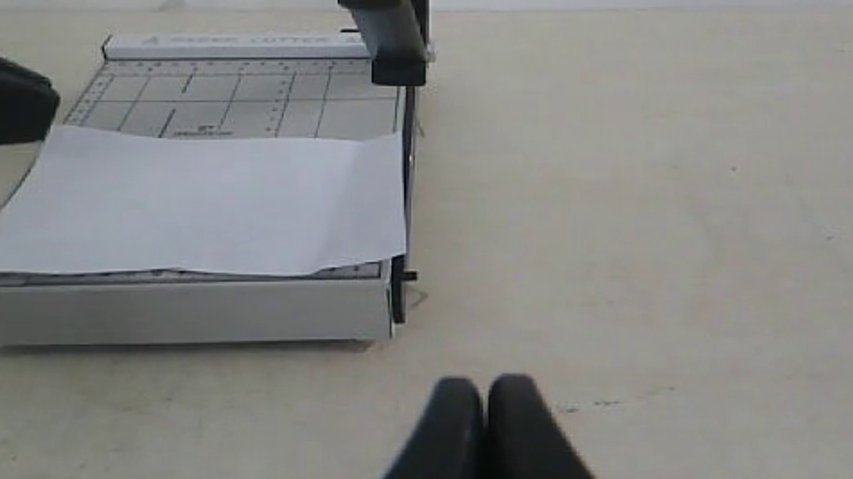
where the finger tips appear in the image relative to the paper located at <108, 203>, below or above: below
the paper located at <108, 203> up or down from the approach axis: down
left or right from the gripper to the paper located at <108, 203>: left
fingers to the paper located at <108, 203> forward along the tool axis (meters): 0.278
